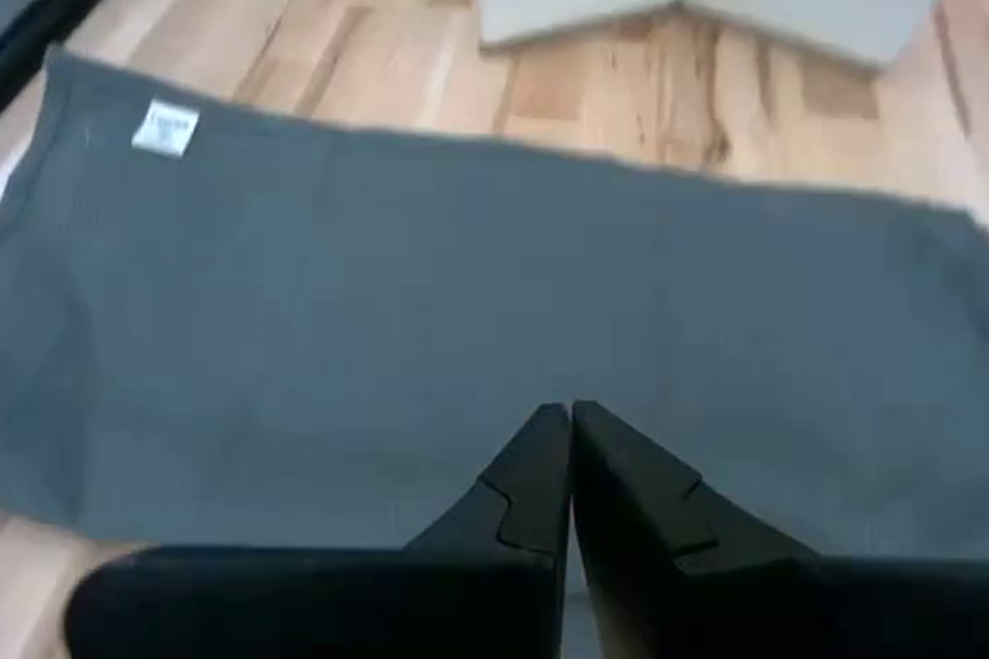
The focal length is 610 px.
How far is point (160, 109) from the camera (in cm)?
32.3
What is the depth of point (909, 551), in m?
0.220
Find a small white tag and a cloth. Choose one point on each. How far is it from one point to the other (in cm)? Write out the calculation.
Small white tag: pixel (167, 126), depth ≈ 32.2 cm
Cloth: pixel (252, 329), depth ≈ 28.7 cm
Gap in the image plane ≈ 12.4 cm
Depth gap = 32.2 − 28.7 = 3.5 cm
Straight-line distance = √(gap in the image plane² + depth gap²) = √(12.4² + 3.5²) = 12.9 cm
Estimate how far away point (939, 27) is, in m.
0.394
